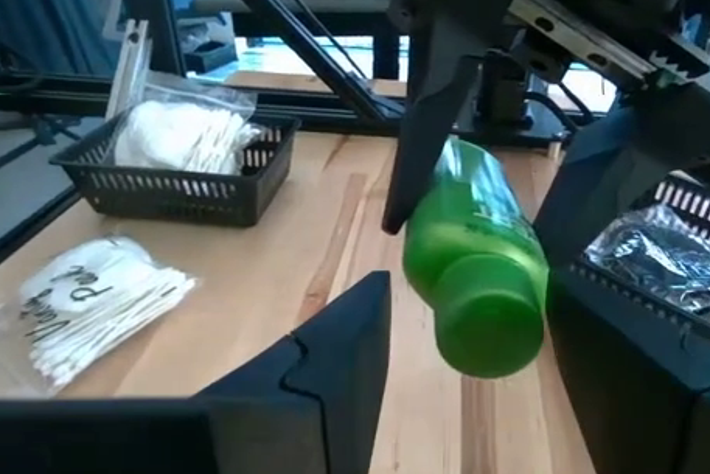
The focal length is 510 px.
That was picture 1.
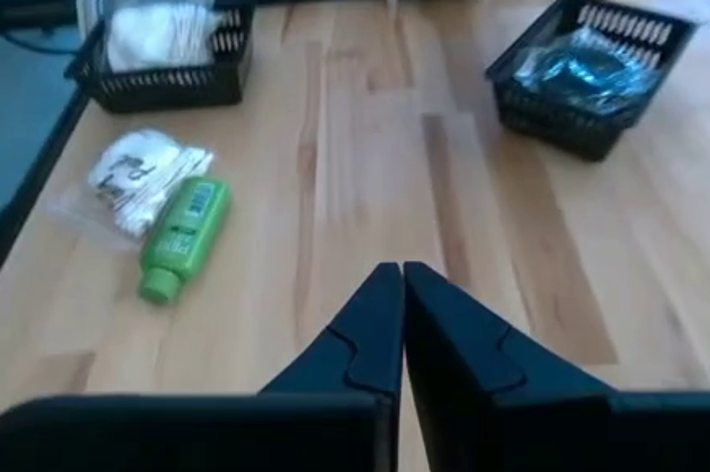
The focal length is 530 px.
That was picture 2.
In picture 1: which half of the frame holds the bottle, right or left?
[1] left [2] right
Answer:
2
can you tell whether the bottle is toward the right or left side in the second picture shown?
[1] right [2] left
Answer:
2
